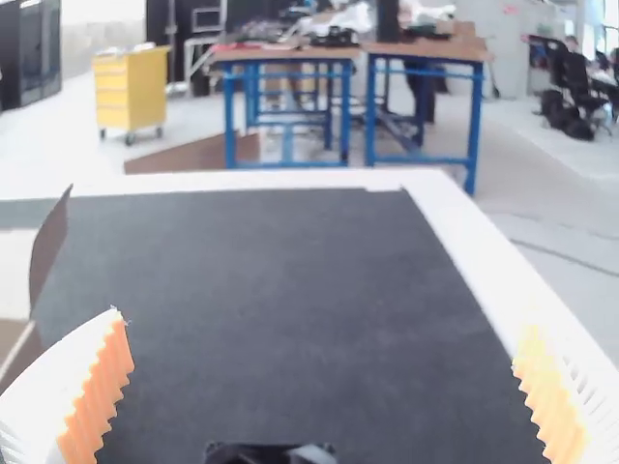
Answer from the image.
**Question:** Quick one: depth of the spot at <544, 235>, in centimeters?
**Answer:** Close to 293.1cm.

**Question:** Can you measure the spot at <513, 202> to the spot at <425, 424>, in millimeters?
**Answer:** Around 3325mm.

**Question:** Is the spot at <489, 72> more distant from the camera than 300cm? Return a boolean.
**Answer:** True

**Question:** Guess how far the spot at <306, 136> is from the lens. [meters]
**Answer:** The depth is 4.388m.

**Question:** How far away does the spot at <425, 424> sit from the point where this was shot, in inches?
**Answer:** Depth: 16.0in.

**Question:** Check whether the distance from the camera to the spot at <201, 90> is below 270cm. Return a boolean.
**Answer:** False

